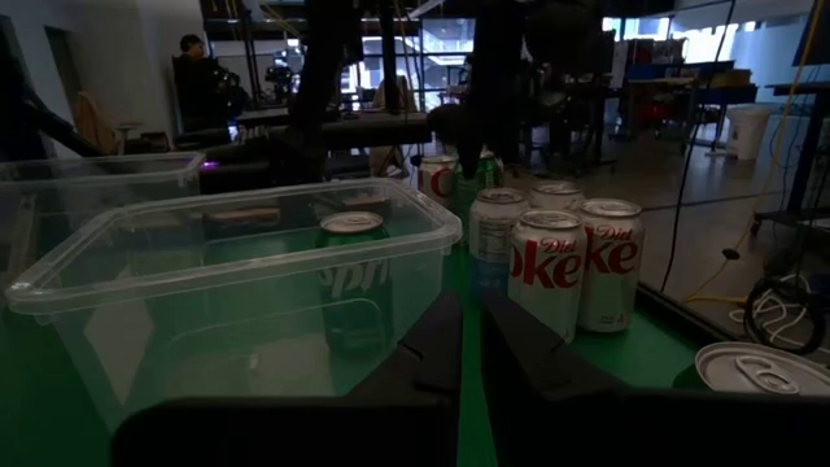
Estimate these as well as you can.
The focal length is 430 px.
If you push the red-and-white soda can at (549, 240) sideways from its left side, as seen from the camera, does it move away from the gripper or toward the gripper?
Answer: Away from the gripper.
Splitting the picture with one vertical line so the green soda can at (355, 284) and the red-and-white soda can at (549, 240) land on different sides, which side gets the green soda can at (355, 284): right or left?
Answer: Left.
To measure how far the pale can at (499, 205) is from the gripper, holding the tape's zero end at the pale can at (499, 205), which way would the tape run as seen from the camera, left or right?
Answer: Left.
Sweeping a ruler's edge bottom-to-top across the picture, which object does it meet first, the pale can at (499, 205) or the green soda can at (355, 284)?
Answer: The green soda can.
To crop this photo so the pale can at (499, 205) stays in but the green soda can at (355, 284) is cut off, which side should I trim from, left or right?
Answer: Left.
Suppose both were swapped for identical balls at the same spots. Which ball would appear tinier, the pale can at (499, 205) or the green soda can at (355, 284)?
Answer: The pale can.
